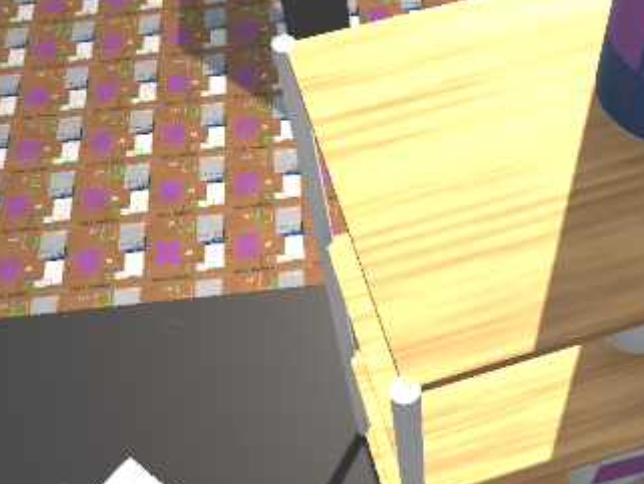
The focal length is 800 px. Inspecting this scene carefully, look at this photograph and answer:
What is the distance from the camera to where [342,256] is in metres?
0.47

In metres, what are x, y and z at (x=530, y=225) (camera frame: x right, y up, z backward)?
(0.078, 0.006, -0.295)

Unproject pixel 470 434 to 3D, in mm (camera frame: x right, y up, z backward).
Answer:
(76, -98, -398)

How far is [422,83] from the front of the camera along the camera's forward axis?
13.56 inches

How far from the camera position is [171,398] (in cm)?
76.3

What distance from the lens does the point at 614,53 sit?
0.976 feet

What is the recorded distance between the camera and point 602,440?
1.269 feet

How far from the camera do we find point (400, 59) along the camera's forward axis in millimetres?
354

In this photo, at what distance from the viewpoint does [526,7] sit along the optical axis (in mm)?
365

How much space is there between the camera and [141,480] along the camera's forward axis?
0.64 m

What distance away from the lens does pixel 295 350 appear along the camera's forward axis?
77.7 centimetres
